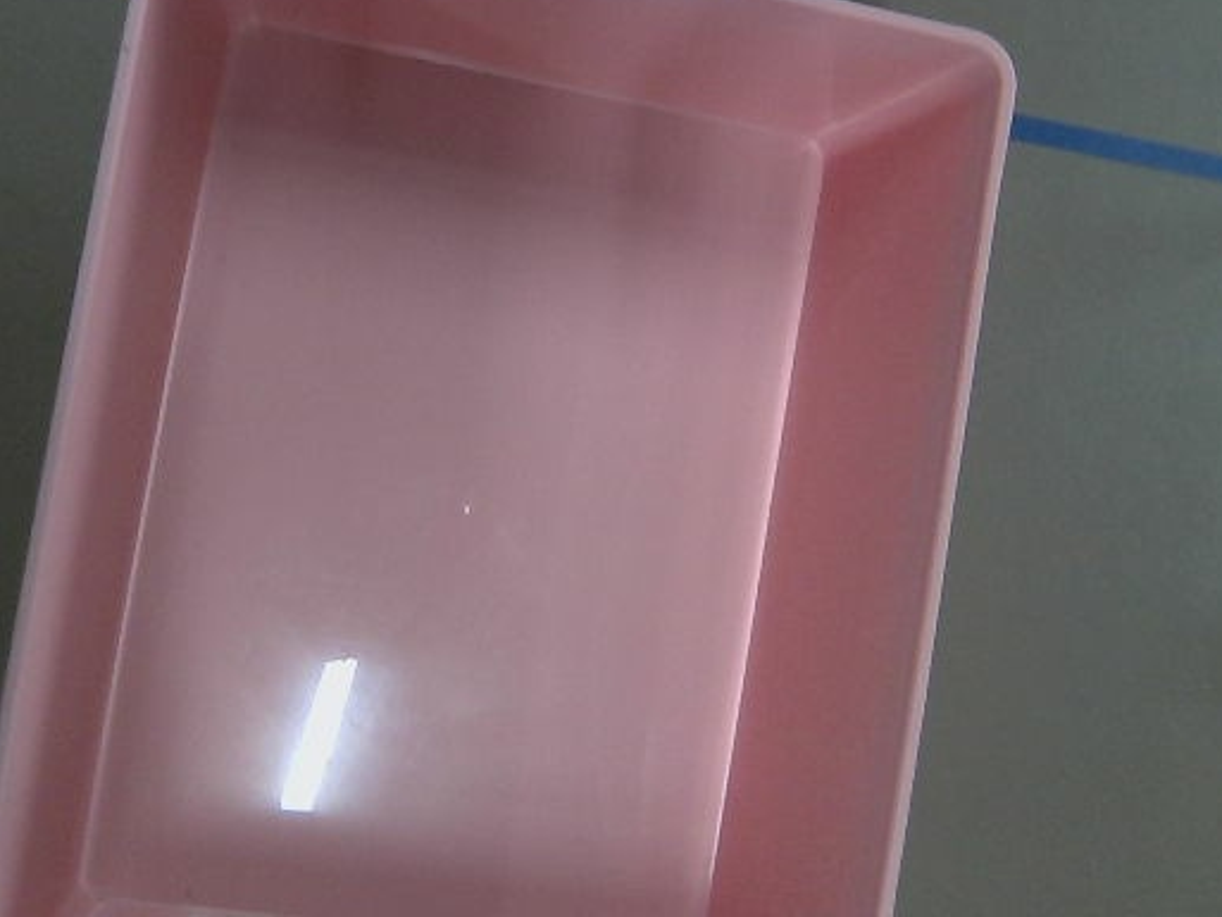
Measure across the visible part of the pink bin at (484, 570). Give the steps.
Actual size ≈ 24.4 cm
Edge pixels: (63, 381), (944, 534)
Size in pixels = √((944 - 63)² + (534 - 381)²) = 894 px
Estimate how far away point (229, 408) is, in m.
0.383
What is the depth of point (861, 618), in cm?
34.2
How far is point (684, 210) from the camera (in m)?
0.407
